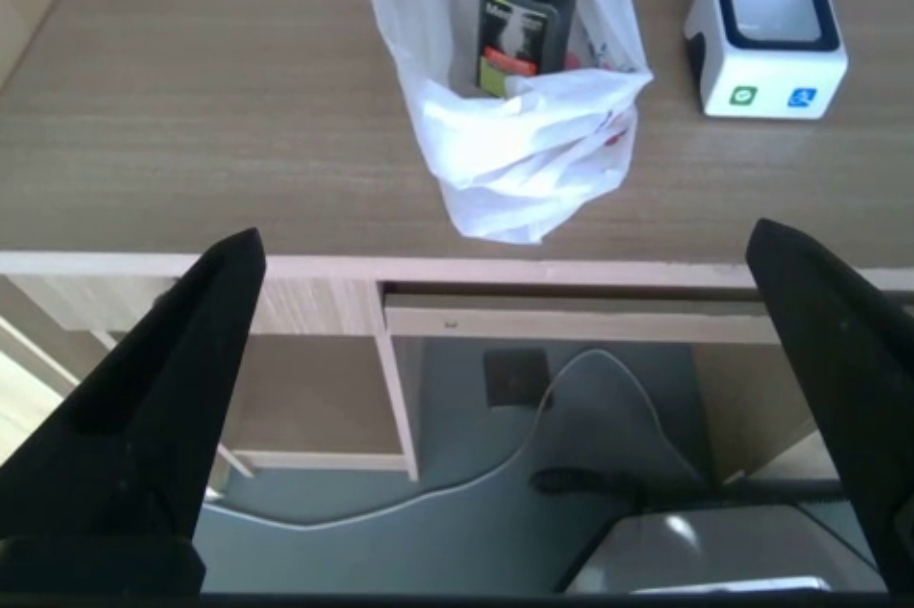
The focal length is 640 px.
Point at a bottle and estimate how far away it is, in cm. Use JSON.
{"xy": [528, 0], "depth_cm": 42.4}
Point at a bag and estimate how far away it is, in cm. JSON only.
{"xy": [528, 152], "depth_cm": 37.7}
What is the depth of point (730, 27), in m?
0.471
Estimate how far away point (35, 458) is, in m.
0.076
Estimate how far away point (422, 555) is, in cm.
97.1
